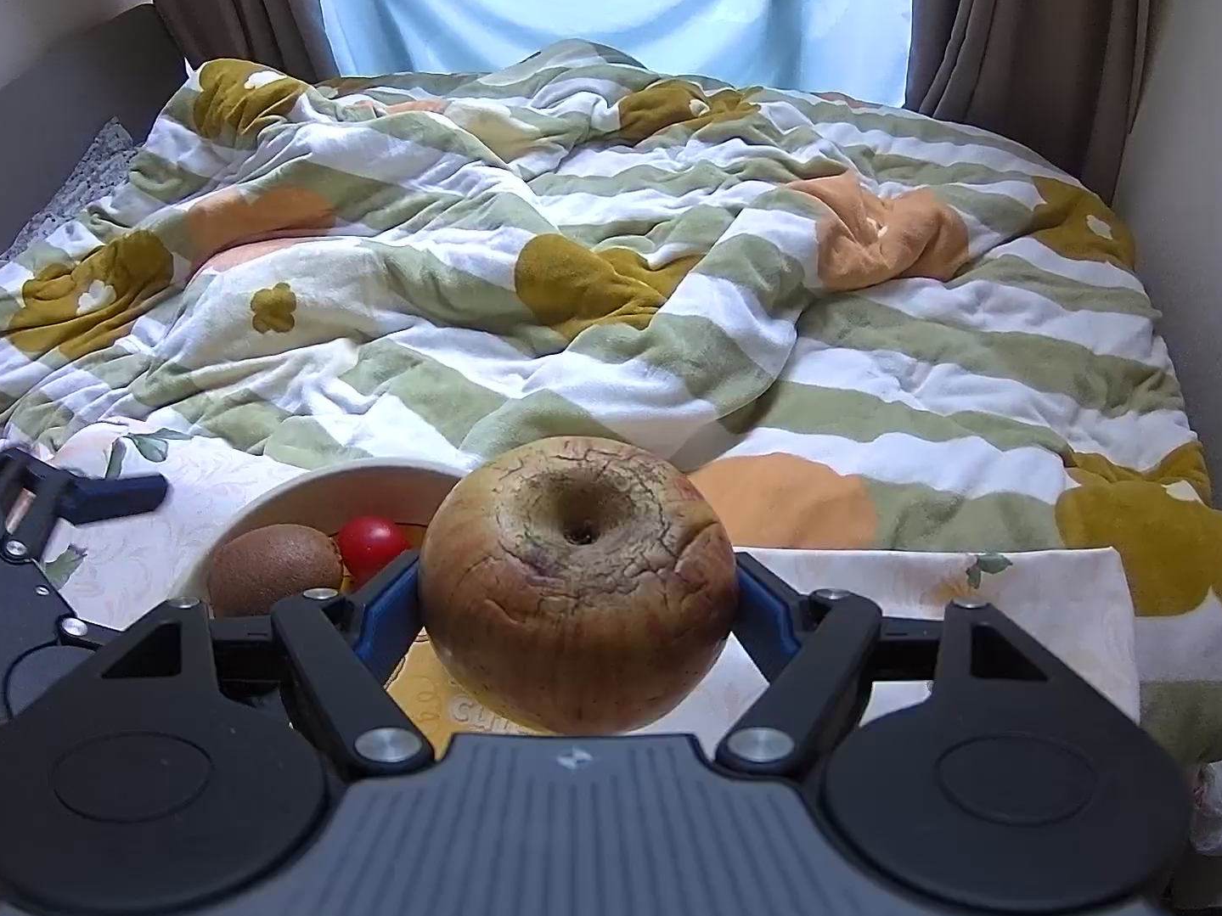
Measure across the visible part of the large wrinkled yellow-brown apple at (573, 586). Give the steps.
Actual size ≈ 5.9 cm
Edge pixels: (419, 586), (736, 586)
Size in pixels = 736 - 419 = 317 px
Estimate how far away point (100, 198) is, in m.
0.864
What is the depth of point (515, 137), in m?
0.859
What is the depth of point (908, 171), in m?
0.754
